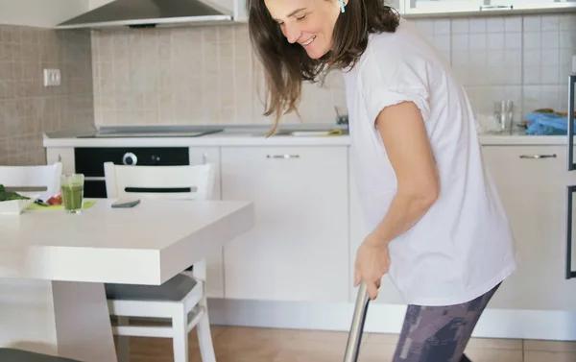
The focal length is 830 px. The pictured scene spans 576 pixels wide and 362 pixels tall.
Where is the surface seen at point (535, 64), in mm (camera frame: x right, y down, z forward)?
(1162, -546, 3889)

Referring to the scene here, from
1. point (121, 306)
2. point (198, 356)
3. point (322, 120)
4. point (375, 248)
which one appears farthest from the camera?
point (322, 120)

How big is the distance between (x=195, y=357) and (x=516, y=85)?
195 cm

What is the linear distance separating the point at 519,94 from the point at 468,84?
246mm

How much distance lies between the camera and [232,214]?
239 centimetres

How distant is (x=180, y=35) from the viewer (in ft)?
14.0

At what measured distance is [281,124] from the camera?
13.7ft

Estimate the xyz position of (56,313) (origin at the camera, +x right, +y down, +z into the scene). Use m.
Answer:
(-0.62, 0.35, 2.20)

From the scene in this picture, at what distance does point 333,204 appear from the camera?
363 cm

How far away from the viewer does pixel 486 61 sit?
3930 millimetres

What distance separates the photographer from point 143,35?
4.33 m

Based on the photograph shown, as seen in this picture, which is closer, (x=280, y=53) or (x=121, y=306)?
(x=280, y=53)

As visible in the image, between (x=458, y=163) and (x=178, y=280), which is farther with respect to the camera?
(x=178, y=280)

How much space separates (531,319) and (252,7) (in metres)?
2.40

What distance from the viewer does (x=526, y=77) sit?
3906 millimetres

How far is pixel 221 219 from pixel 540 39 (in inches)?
86.9

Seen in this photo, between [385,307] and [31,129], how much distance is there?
1798 mm

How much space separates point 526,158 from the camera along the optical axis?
3441mm

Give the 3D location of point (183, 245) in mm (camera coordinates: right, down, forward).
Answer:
(-256, 158, 2035)

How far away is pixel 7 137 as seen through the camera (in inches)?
142

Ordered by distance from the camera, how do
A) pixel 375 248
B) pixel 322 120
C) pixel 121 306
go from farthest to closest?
pixel 322 120, pixel 121 306, pixel 375 248

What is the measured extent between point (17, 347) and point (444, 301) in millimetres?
1260

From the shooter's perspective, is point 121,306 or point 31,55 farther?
point 31,55
